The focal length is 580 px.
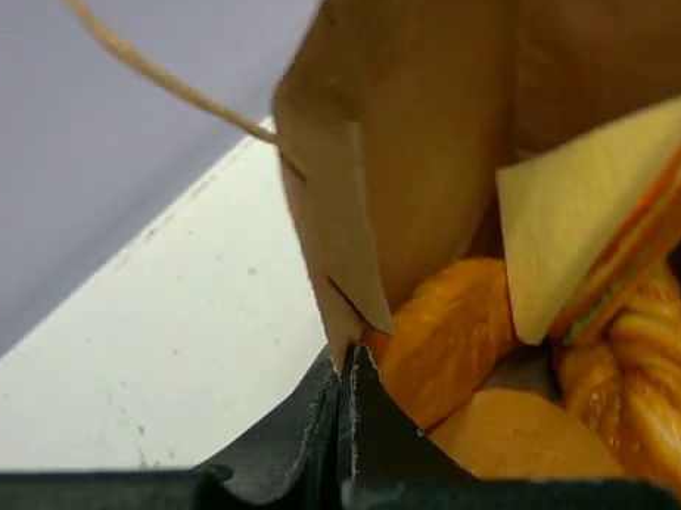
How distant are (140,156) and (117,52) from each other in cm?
11.1

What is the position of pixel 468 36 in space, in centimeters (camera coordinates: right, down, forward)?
(6.0, -10.3, 26.7)

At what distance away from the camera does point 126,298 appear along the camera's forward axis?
58.9 centimetres

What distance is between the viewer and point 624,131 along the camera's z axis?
273mm

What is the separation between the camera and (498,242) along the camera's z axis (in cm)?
34.6

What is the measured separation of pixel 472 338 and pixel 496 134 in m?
0.12

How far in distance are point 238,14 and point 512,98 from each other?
393 millimetres

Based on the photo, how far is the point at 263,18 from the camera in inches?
24.76

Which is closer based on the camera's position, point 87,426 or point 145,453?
point 145,453

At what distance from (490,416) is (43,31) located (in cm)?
48.9

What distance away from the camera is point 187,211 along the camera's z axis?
2.050 ft

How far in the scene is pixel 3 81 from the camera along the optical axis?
0.51m

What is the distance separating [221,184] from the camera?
24.70 inches

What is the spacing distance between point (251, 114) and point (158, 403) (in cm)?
34.4

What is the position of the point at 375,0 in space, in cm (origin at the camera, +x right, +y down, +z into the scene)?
(1.4, -9.9, 22.3)

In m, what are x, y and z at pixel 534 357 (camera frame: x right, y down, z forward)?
(0.118, 0.062, 0.341)

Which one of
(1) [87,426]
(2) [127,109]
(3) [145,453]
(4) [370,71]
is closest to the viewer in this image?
(4) [370,71]

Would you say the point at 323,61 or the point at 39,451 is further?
the point at 39,451

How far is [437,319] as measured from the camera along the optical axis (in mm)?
274

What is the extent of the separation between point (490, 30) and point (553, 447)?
0.656 feet

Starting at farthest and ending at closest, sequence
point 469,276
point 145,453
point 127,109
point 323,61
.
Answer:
point 127,109, point 145,453, point 469,276, point 323,61

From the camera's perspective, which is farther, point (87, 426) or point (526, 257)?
point (87, 426)

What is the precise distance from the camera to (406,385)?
253 mm
